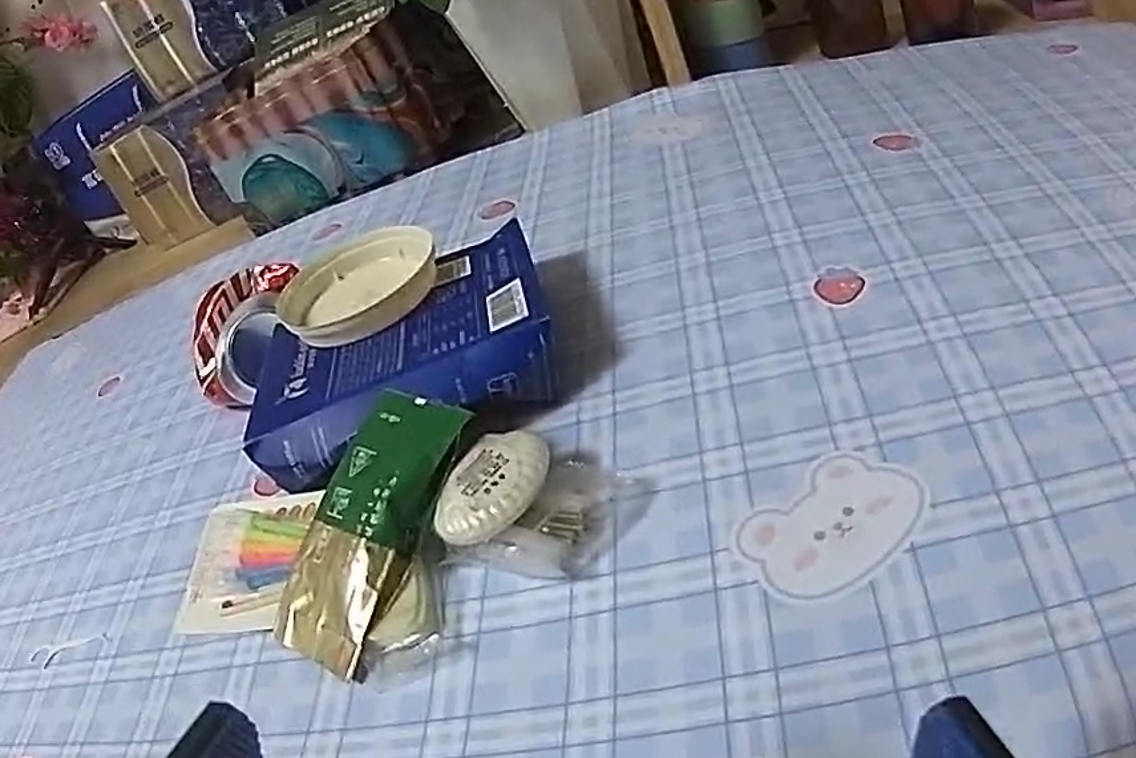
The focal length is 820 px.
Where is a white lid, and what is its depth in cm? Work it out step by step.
Location: (359, 278)
Opposite edges: (286, 329), (433, 248)
Apparent span = √((433 − 286)² + (329 − 248)²) = 168 px
Actual span ≈ 9.0 cm
Distance = focal length × actual span / apparent span = 820 × 9.0 / 168 = 43.9 cm
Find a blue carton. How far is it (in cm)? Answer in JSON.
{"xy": [417, 373], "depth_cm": 34.5}
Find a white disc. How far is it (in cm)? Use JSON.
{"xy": [489, 468], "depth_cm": 30.5}
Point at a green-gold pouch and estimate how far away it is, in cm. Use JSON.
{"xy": [376, 533], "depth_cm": 30.0}
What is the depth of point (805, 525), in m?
0.277
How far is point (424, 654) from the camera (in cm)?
29.3
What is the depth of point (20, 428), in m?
0.628
